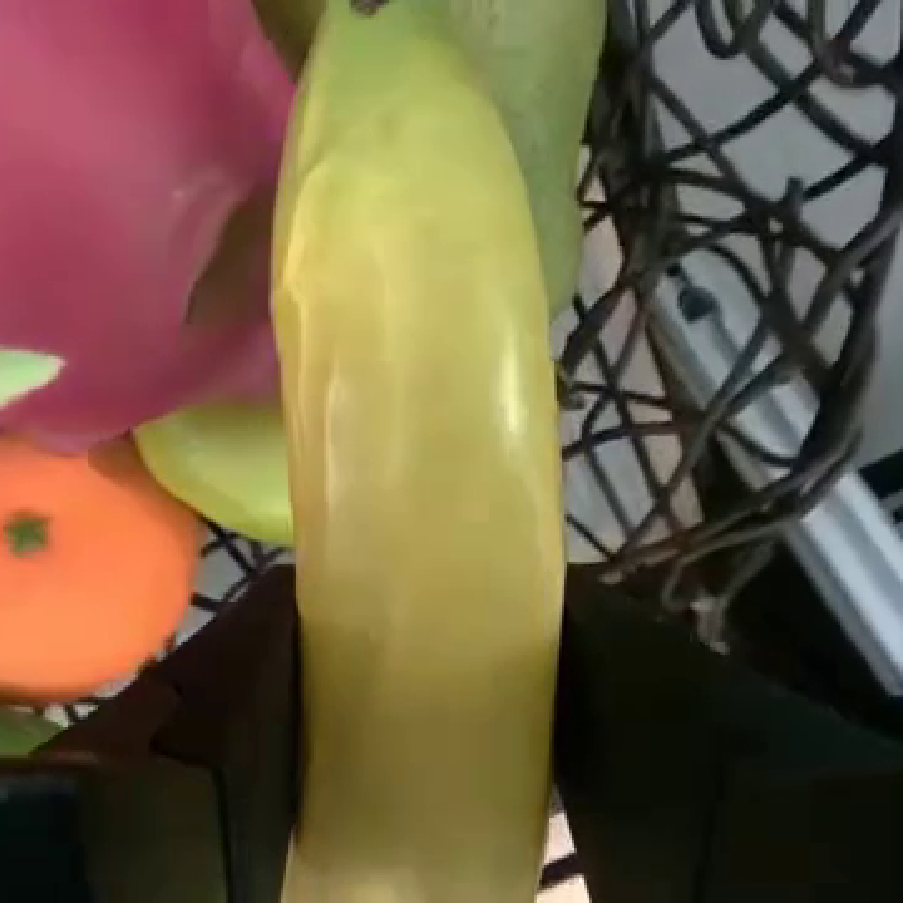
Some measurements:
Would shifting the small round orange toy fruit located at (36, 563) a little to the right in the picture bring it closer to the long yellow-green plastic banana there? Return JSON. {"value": "yes"}
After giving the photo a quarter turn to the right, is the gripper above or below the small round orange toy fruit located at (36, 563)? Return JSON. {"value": "below"}
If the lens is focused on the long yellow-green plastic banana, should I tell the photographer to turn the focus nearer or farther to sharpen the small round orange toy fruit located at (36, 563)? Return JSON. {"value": "farther"}
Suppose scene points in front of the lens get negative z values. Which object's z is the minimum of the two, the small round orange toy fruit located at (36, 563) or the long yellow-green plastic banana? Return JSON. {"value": "the small round orange toy fruit"}
